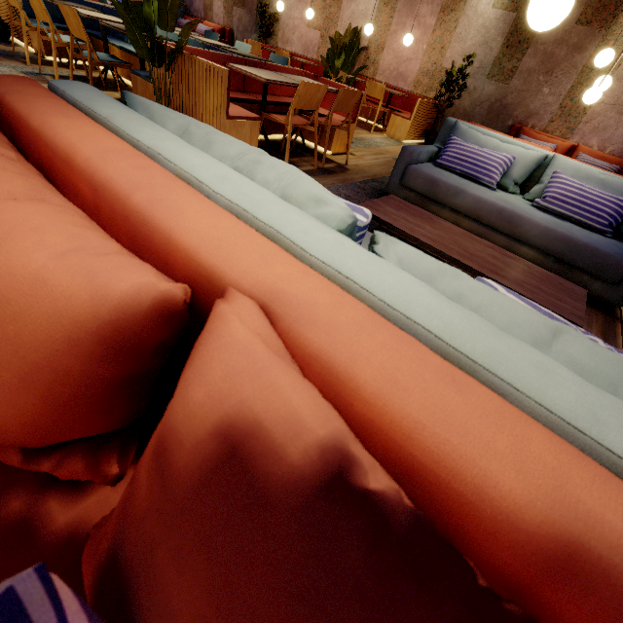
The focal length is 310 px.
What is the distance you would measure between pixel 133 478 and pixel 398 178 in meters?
3.53

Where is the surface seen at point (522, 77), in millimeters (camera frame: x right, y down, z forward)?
(4096, -4550, 6055)

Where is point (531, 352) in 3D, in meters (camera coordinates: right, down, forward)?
(0.34, 0.06, 0.48)

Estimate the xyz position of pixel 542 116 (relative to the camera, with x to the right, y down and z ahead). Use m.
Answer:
(4.51, -3.81, 6.08)

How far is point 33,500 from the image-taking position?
1.76 ft

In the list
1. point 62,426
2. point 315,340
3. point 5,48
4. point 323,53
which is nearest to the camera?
point 315,340

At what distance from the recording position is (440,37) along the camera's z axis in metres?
6.61

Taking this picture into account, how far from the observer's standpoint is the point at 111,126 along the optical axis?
86 centimetres

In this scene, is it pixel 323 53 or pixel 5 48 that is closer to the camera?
pixel 5 48

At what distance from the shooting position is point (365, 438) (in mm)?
392

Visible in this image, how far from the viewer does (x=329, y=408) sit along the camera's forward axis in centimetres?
34

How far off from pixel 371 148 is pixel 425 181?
290cm

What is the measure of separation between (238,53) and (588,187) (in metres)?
4.94

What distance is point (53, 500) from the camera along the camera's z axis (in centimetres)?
54

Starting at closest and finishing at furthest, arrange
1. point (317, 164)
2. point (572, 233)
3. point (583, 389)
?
point (583, 389) → point (572, 233) → point (317, 164)

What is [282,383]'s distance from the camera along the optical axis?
0.33 m

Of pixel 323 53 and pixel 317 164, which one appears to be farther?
pixel 323 53

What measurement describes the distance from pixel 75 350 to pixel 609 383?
87 cm

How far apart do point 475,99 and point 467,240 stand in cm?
632

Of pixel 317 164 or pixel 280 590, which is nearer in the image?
pixel 280 590

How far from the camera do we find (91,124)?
0.78 meters

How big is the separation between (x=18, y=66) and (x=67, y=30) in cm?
130

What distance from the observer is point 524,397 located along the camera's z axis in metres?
0.43
